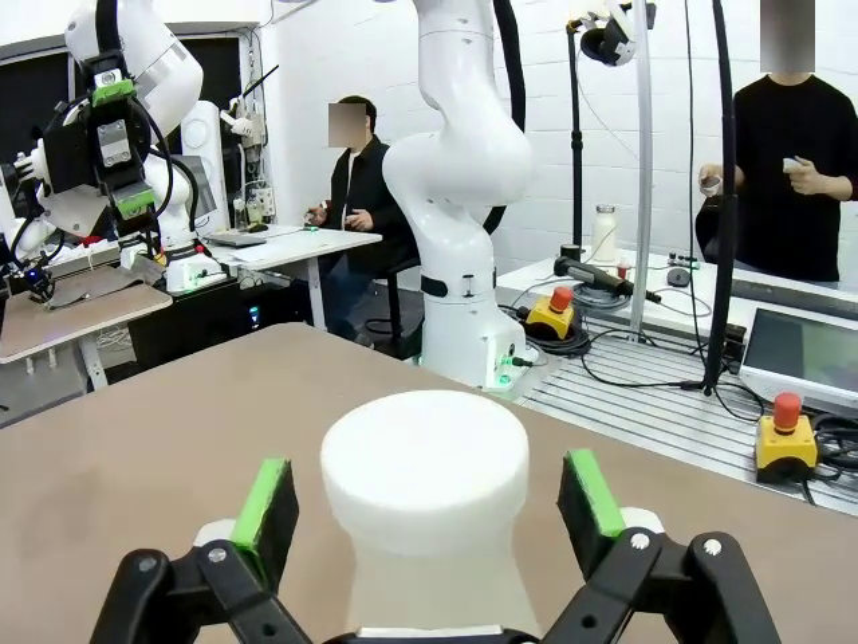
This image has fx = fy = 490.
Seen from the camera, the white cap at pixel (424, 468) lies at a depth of 4 inches.
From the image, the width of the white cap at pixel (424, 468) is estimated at 2 inches.
